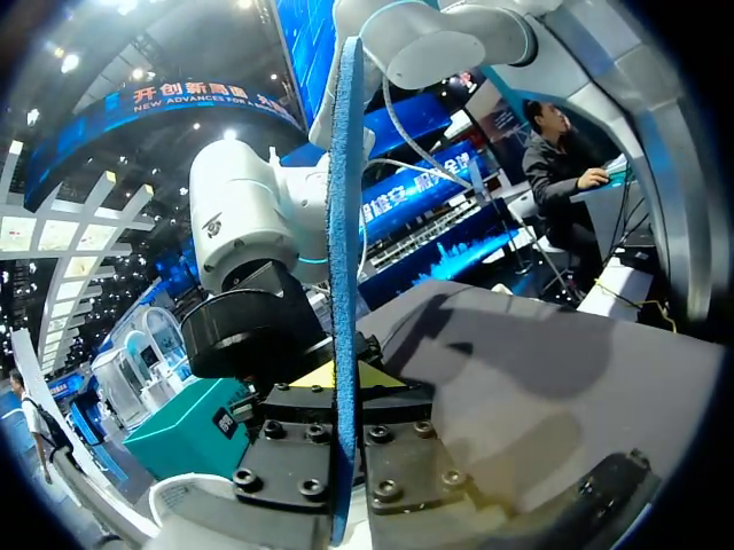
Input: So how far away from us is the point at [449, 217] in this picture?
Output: Around 90.7in
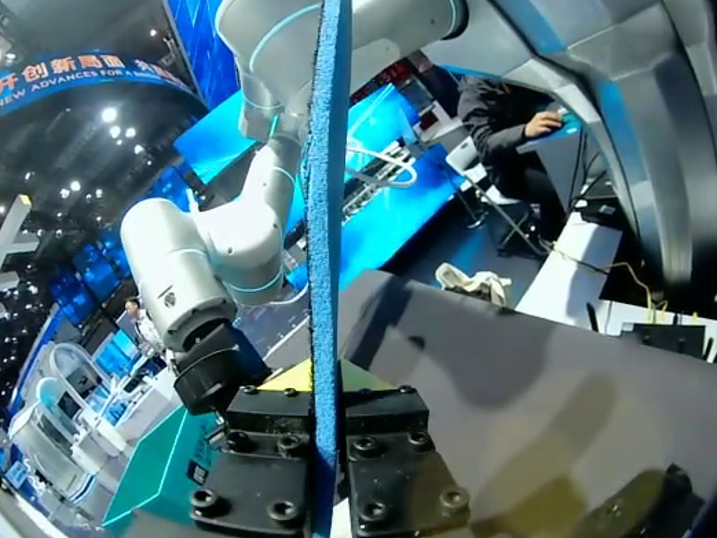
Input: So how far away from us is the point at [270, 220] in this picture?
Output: Around 15.8in
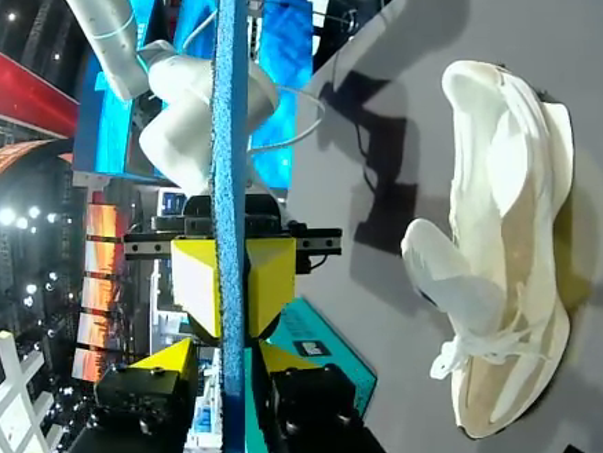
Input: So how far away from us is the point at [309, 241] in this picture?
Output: Around 7.1in
